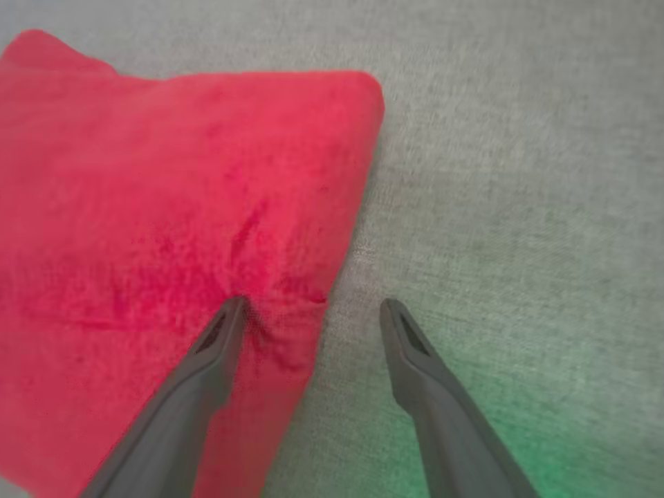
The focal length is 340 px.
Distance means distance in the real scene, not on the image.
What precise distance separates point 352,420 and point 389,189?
75mm

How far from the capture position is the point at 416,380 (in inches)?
3.17

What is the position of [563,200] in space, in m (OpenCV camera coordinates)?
(0.072, -0.015, 0.110)

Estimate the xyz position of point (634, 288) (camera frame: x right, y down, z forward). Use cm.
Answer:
(8.5, 1.1, 9.9)

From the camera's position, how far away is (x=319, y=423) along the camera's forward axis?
0.342ft

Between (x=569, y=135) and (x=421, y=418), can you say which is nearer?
(x=421, y=418)

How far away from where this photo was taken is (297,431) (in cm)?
10.7

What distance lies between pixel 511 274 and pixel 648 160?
5.9 centimetres

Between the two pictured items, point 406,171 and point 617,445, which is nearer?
point 617,445

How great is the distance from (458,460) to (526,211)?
0.079 m

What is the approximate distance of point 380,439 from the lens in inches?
3.89

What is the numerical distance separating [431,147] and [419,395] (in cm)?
8.4

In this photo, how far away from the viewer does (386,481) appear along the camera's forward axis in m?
0.097

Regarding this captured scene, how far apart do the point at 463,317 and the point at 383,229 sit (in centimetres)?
3.6

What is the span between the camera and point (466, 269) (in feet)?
0.353

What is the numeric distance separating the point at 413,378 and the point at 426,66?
0.120m

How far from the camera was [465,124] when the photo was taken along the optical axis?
0.125m

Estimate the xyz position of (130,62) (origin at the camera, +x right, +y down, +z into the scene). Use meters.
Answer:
(-0.113, -0.105, 0.180)

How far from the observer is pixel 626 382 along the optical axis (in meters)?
0.092

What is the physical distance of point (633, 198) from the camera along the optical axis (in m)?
0.107
